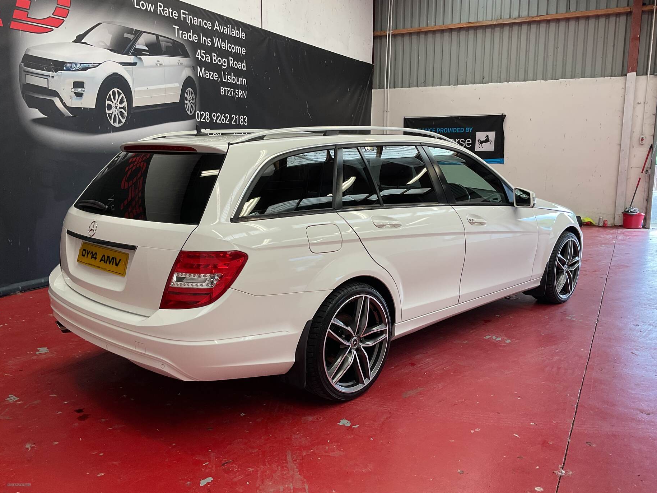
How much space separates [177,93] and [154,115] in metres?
0.52

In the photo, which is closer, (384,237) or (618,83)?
(384,237)

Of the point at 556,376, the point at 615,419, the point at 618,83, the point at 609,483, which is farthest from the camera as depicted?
the point at 618,83

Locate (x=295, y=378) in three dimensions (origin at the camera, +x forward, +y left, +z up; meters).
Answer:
(2.61, 0.17, -0.67)

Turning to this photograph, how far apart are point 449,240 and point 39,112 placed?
4347 millimetres

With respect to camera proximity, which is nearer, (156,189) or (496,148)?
(156,189)

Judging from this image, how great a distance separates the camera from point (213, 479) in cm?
218

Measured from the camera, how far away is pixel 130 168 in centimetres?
272

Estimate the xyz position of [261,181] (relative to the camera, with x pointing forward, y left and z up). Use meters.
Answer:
(2.49, 0.32, 0.31)

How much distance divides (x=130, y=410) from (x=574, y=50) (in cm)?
1068

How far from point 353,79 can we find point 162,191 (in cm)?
940

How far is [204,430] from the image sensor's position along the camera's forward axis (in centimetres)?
257

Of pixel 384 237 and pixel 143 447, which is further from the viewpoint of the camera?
pixel 384 237

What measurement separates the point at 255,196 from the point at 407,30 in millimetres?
10354

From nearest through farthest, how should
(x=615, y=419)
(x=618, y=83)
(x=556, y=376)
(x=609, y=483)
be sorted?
(x=609, y=483) < (x=615, y=419) < (x=556, y=376) < (x=618, y=83)

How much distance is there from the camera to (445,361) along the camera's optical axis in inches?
135

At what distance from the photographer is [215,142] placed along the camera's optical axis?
2.55m

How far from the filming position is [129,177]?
2679 millimetres

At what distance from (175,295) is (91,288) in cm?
63

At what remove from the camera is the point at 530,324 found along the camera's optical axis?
4.19 m

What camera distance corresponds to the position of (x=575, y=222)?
4681mm

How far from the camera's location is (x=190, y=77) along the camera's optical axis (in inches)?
271

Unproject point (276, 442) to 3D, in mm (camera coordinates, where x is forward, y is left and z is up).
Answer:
(2463, 246, -932)
